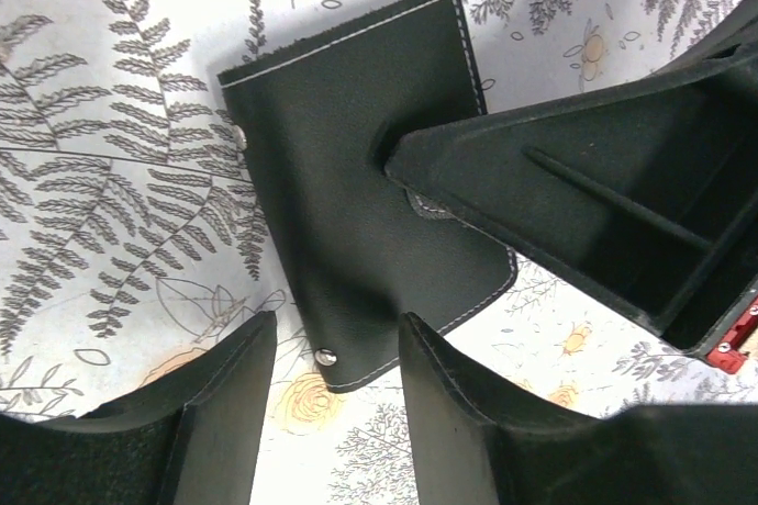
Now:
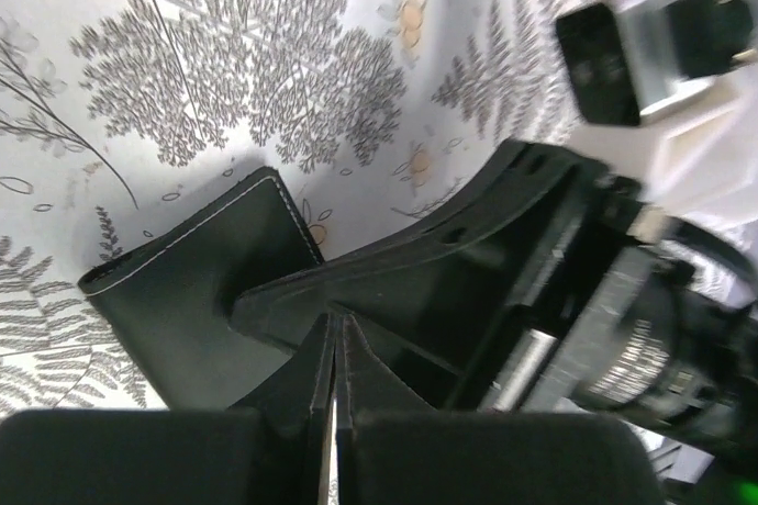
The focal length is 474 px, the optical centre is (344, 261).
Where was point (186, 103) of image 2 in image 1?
out of view
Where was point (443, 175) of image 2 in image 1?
[613, 73]
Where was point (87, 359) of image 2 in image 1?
[204, 193]
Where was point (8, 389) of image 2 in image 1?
[112, 206]
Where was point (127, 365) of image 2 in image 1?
[247, 215]
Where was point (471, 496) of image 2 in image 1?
on the gripper
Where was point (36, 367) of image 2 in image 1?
[148, 186]
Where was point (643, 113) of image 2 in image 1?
out of view
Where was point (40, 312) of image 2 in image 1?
[164, 112]
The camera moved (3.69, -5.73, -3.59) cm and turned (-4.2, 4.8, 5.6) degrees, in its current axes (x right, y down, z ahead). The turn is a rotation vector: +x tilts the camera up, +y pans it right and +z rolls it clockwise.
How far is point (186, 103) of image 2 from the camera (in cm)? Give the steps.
Same point in image 1: out of view, so can't triangulate
Estimated depth: about 15.2 cm
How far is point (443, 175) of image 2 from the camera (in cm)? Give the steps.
Same point in image 1: (613, 73)
Lens distortion: small
Without the rotation = (613, 73) rotated by (4.2, -4.8, -5.6) degrees = (550, 17)
Disparity in y = 17 - 175 = -158 px
Pixels from centre = 17 - 261 = -244 px
Depth = (focal length * move down - pixels from centre * move ahead) / disparity = (474 * (-5.73) - (-244) * (-3.59)) / (-158) = (-2716.02 - 875.96) / (-158) = -3591.98 / (-158) = 22.7 cm
